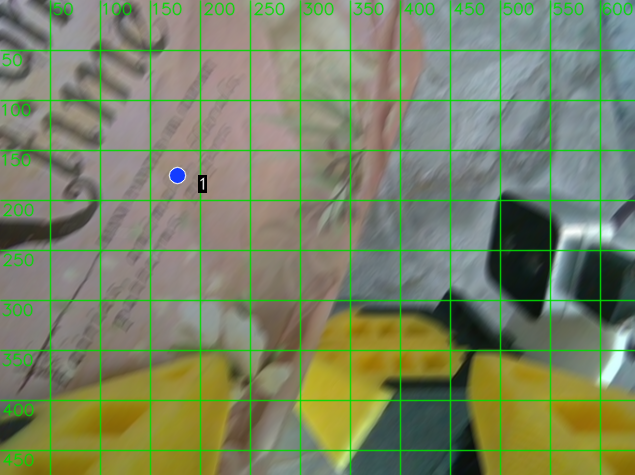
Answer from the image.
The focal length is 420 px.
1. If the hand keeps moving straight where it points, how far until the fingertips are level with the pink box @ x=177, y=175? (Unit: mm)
16 mm
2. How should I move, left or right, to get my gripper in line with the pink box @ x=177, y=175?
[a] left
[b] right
[a]
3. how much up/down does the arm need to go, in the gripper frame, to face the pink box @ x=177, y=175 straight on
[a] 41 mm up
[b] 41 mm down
[a]
